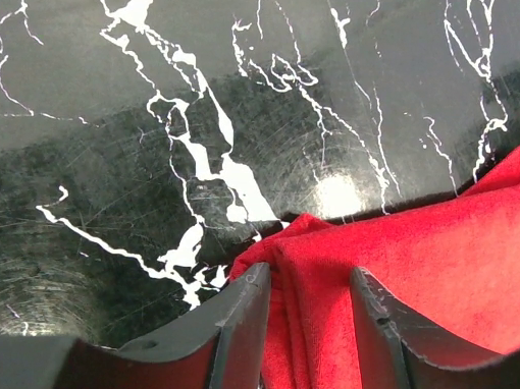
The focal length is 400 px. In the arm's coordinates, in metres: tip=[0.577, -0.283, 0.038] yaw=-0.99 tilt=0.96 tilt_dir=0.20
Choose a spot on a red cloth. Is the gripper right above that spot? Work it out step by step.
Red cloth: at (515, 263)
Going straight down, the gripper lands at: (309, 277)
Gap right in the picture ≈ 0.112 m
Gap up in the picture ≈ 0.002 m
Picture right, in the arm's axes = (cos(yaw), sin(yaw)) = (cos(-0.99), sin(-0.99)) = (0.549, -0.836)
Picture up, in the arm's axes = (-sin(yaw), cos(yaw)) = (0.836, 0.549)
Move = gap right * picture right + gap up * picture up = 0.112 * (0.549, -0.836) + 0.002 * (0.836, 0.549) = (0.063, -0.093) m
New position = tip + move = (0.577, -0.283) + (0.063, -0.093) = (0.640, -0.376) m
Length of the move = sqrt(0.063^2 + (-0.093)^2) = 0.112 m
Lined up (within 0.02 m)? 0.112 >= 0.02, so no
